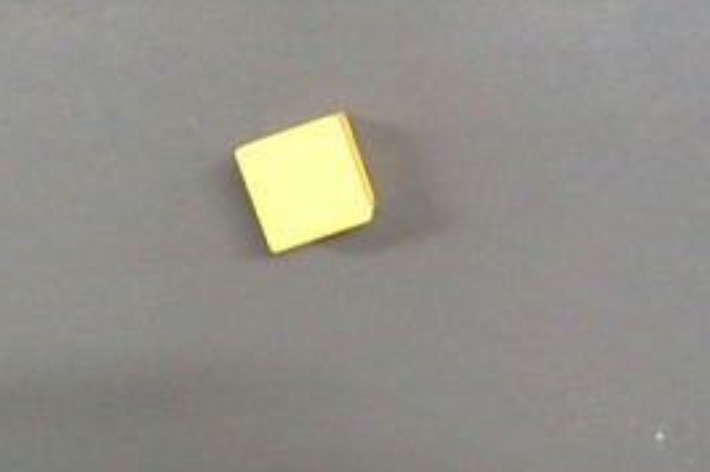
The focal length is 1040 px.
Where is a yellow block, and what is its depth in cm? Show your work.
Pixel: (305, 177)
Edges: (253, 201), (362, 164)
Size in the image = √((362 − 253)² + (201 − 164)²) = 115 px
Actual size ≈ 5.2 cm
Distance from the camera = focal length × actual size ÷ size in the image = 1040 × 5.2 ÷ 115 = 47.0 cm
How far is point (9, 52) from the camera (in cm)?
50.3
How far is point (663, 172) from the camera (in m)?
0.51
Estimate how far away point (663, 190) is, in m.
0.51
